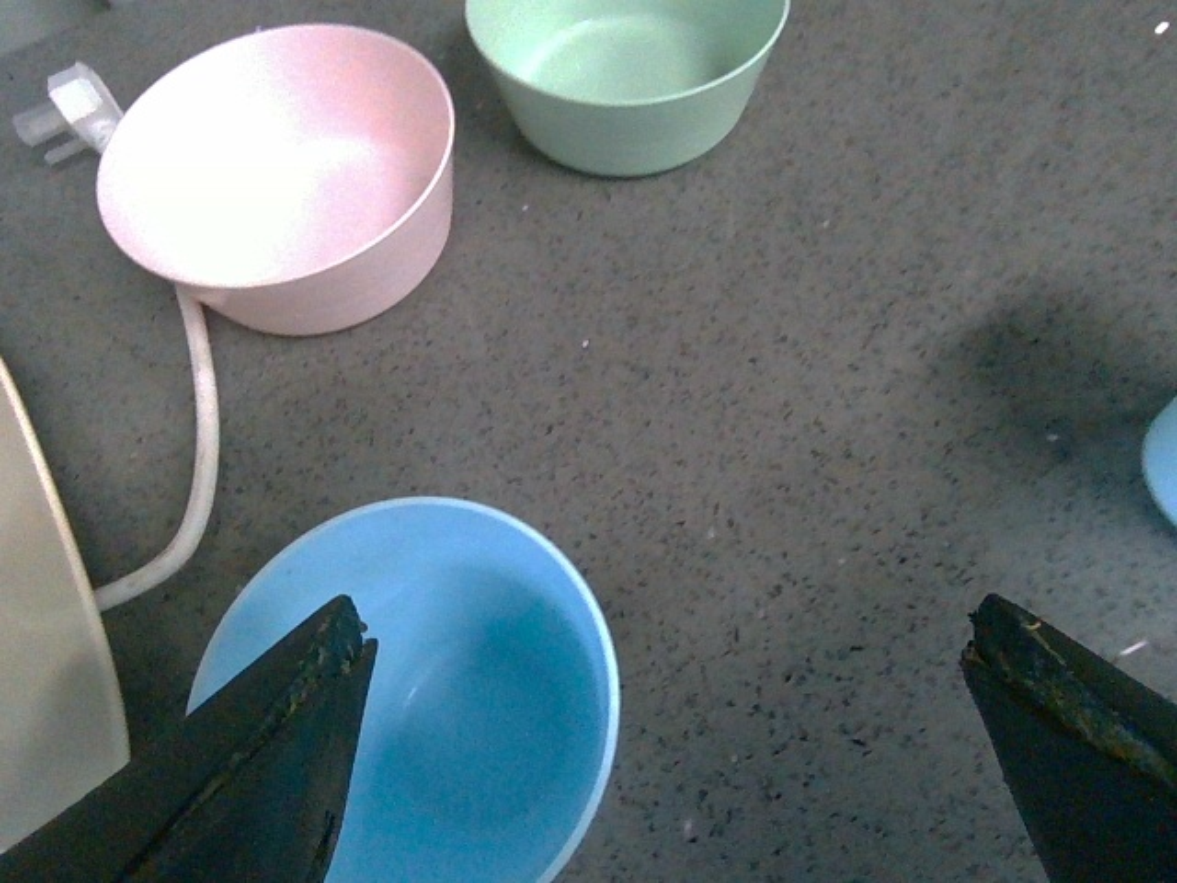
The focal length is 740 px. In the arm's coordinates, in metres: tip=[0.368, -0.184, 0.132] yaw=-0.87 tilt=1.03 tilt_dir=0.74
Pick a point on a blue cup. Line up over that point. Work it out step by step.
Blue cup: pixel (488, 734)
Where the gripper would land: (634, 730)
Offset right in the image ≈ -0.040 m
Offset up in the image ≈ -0.001 m
Image right, in the arm's axes = (cos(yaw), sin(yaw)) = (cos(-0.87), sin(-0.87)) = (0.645, -0.764)
Image up, in the arm's axes = (-sin(yaw), cos(yaw)) = (0.764, 0.645)
Move = offset right × image right + offset up × image up = -0.040 × (0.645, -0.764) + (-0.001) × (0.764, 0.645) = (-0.027, 0.030) m
New position = tip + move = (0.368, -0.184) + (-0.027, 0.030) = (0.341, -0.154) m
Length of the move = √((-0.027)² + 0.030²) = 0.040 m
Lined up before the move (within 0.02 m)? 0.040 ≥ 0.02, so no
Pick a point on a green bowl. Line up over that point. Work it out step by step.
Green bowl: pixel (618, 87)
Where the gripper would land: (634, 730)
Offset right in the image ≈ -0.003 m
Offset up in the image ≈ 0.250 m
Image right, in the arm's axes = (cos(yaw), sin(yaw)) = (cos(-0.87), sin(-0.87)) = (0.645, -0.764)
Image up, in the arm's axes = (-sin(yaw), cos(yaw)) = (0.764, 0.645)
Move = offset right × image right + offset up × image up = -0.003 × (0.645, -0.764) + 0.250 × (0.764, 0.645) = (0.189, 0.164) m
New position = tip + move = (0.368, -0.184) + (0.189, 0.164) = (0.557, -0.020) m
Length of the move = √(0.189² + 0.164²) = 0.250 m
Lined up before the move (within 0.02 m)? 0.250 ≥ 0.02, so no
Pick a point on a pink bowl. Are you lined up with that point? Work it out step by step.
Pink bowl: pixel (276, 179)
Where the gripper would land: (634, 730)
Offset right in the image ≈ -0.138 m
Offset up in the image ≈ 0.200 m
Image right, in the arm's axes = (cos(yaw), sin(yaw)) = (cos(-0.87), sin(-0.87)) = (0.645, -0.764)
Image up, in the arm's axes = (-sin(yaw), cos(yaw)) = (0.764, 0.645)
Move = offset right × image right + offset up × image up = -0.138 × (0.645, -0.764) + 0.200 × (0.764, 0.645) = (0.064, 0.234) m
New position = tip + move = (0.368, -0.184) + (0.064, 0.234) = (0.432, 0.050) m
Length of the move = √(0.064² + 0.234²) = 0.243 m
Lined up (within 0.02 m)? 0.243 ≥ 0.02, so no
